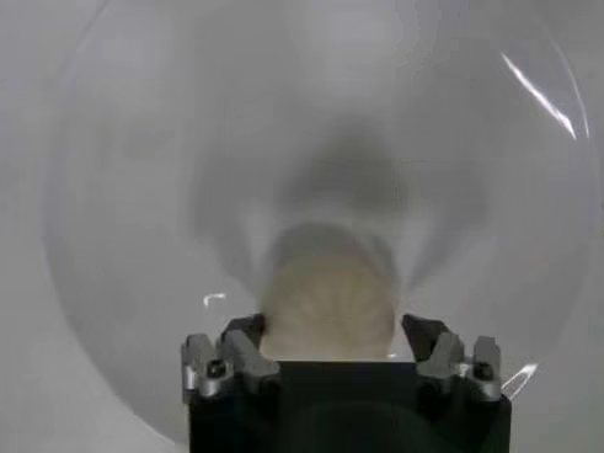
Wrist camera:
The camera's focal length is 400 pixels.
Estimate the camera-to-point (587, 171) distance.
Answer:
24.1 cm
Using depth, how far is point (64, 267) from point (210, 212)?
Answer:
8.6 cm
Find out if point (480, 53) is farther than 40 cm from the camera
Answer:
No
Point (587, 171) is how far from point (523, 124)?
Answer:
4.9 cm
